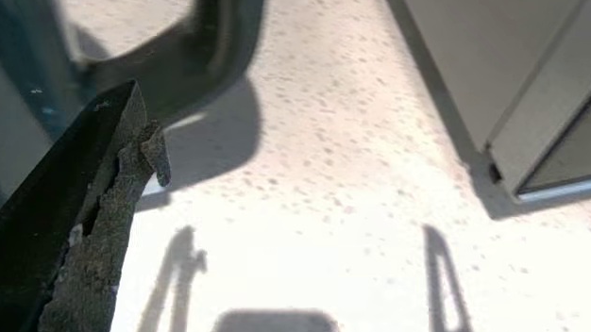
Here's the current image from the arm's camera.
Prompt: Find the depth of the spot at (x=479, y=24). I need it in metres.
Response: 0.254 m.

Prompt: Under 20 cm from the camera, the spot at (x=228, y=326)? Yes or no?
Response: No.

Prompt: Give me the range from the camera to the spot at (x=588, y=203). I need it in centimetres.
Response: 29.2 cm.

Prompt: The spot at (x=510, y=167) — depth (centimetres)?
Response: 24.8 cm.

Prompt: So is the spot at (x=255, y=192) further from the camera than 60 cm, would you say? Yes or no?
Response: No.

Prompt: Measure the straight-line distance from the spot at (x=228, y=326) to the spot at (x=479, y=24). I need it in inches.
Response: 6.3 in.

